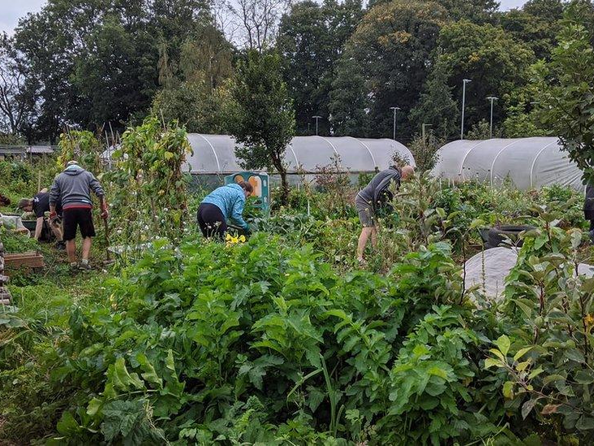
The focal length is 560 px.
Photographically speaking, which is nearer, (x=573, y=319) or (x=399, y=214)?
(x=573, y=319)

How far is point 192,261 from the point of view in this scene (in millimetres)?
3135

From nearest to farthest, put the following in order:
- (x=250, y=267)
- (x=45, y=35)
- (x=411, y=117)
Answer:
(x=250, y=267), (x=411, y=117), (x=45, y=35)

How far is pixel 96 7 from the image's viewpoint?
4414cm

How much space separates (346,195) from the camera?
1061 centimetres

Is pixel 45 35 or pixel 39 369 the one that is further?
pixel 45 35

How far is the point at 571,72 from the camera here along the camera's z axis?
12.7ft

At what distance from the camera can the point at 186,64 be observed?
29.8m

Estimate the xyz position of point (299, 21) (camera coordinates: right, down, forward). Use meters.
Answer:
(0.16, -16.33, 45.85)

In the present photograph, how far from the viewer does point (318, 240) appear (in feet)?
23.9

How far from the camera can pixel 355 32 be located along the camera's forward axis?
4161 cm

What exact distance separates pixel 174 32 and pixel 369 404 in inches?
1672

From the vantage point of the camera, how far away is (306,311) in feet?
8.35

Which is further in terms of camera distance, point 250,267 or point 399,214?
point 399,214

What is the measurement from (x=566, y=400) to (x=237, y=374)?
139 cm

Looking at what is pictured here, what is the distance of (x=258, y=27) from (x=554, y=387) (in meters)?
35.2

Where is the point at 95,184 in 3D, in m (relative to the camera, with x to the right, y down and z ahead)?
(-2.69, -0.51, 7.49)

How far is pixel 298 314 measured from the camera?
2.55 metres

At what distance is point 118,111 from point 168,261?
41.4 metres

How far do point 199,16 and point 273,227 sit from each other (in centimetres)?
3255

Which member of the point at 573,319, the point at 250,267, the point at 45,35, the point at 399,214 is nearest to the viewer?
the point at 573,319

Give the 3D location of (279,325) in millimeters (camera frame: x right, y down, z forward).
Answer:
(-76, 446, 2462)

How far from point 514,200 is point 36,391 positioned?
10376 mm
